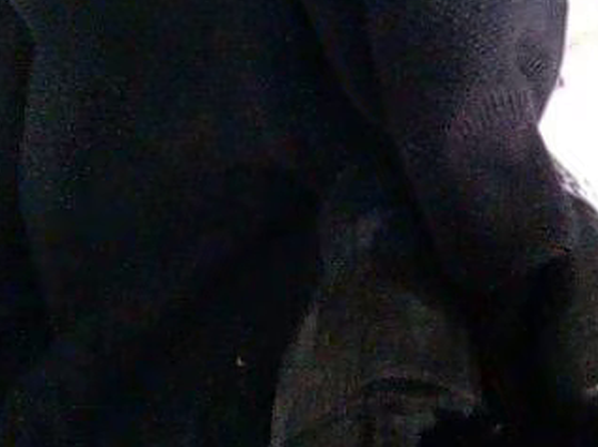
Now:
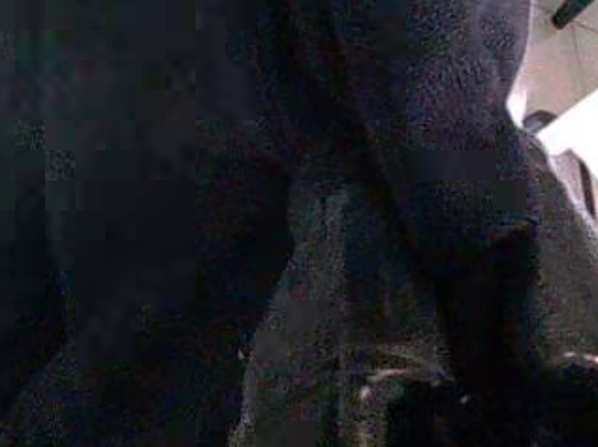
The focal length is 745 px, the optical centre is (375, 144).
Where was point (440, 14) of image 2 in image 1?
moved
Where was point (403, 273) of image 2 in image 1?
on the gripper
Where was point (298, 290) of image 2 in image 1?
on the gripper
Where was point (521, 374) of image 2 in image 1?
on the gripper
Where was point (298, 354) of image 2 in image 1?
on the gripper
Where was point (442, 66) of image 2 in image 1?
moved
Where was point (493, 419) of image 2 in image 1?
on the gripper
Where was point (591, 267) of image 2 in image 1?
on the gripper
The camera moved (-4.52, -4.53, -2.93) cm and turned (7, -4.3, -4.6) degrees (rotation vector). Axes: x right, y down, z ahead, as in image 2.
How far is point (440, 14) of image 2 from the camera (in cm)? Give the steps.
Same point in image 1: it moved, so can't triangulate
Estimated depth ≈ 6.7 cm
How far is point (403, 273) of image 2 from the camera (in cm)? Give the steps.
Same point in image 1: it moves with the camera, so can't triangulate
Estimated depth ≈ 6.5 cm
